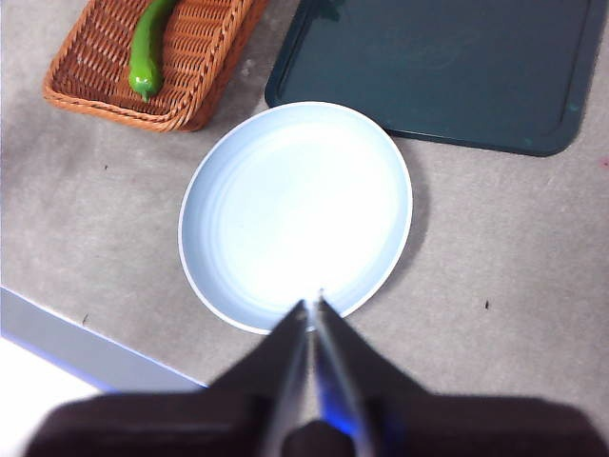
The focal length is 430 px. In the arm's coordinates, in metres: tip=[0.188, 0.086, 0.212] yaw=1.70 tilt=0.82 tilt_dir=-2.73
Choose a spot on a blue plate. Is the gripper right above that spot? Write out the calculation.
Blue plate: at (237, 201)
Spot straight below the gripper: (390, 381)
Error right in the image: about -0.128 m
Error up in the image: about 0.154 m
Image right, in the arm's axes = (cos(yaw), sin(yaw)) = (cos(1.70), sin(1.70)) = (-0.129, 0.992)
Image up, in the arm's axes = (-sin(yaw), cos(yaw)) = (-0.992, -0.129)
Move = error right * image right + error up * image up = -0.128 * (-0.129, 0.992) + 0.154 * (-0.992, -0.129) = (-0.136, -0.147) m
Target = tip + move = (0.188, 0.086) + (-0.136, -0.147) = (0.052, -0.061) m
Length of the move = sqrt((-0.136)^2 + (-0.147)^2) = 0.200 m
Lined up (within 0.02 m)? 0.200 >= 0.02, so no
